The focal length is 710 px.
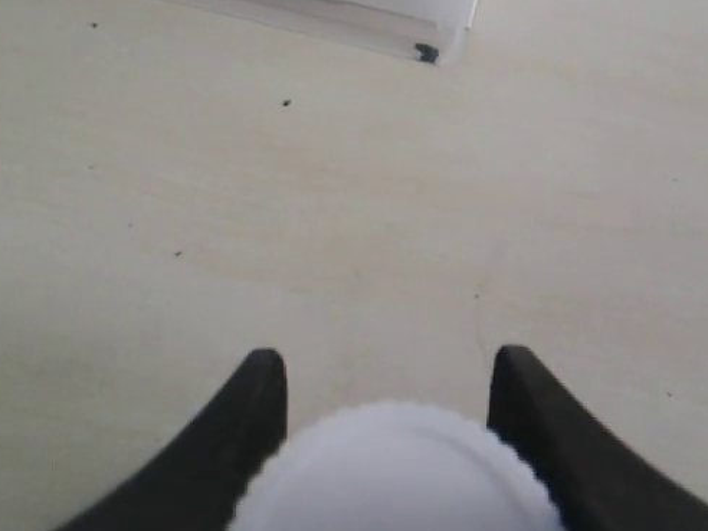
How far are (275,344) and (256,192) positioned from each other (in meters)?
0.047

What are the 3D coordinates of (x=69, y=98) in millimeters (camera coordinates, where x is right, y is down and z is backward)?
(-86, -51, -218)

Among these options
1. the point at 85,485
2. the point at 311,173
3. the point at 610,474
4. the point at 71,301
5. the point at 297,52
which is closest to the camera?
the point at 610,474

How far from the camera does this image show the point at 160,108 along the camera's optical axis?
21.7 cm

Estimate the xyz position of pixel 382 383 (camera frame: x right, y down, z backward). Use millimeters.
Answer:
(4, 17, -103)

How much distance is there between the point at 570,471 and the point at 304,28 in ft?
0.640

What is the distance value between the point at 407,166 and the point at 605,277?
2.51 inches

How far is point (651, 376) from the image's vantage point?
0.571 feet

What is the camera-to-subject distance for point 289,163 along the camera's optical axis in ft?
0.680

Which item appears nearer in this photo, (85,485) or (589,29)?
(85,485)

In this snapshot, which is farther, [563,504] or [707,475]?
[707,475]

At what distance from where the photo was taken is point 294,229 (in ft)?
0.639

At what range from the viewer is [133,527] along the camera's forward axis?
0.070 m

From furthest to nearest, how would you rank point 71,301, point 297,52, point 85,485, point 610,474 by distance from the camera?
point 297,52 → point 71,301 → point 85,485 → point 610,474

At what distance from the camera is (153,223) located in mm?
195

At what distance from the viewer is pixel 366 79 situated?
22.6 cm

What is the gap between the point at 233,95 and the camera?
8.69 inches

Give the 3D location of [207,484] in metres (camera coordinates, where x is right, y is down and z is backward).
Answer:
(-0.015, 0.023, -0.077)

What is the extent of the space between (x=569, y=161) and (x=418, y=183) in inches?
1.86

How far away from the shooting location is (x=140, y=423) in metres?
0.167

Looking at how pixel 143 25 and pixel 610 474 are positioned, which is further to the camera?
pixel 143 25

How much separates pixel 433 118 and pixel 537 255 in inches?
2.21
